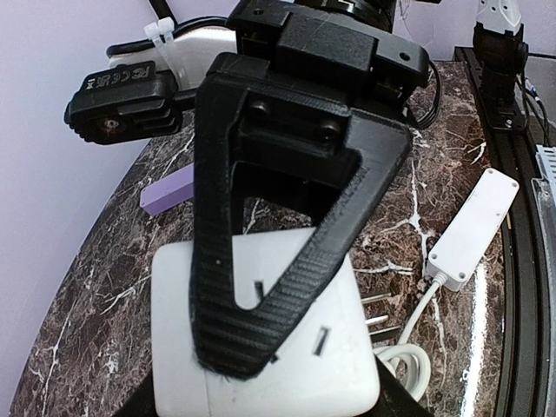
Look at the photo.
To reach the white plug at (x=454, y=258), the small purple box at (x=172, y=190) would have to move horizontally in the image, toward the right.
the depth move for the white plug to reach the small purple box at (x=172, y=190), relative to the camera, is farther
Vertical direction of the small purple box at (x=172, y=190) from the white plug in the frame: up
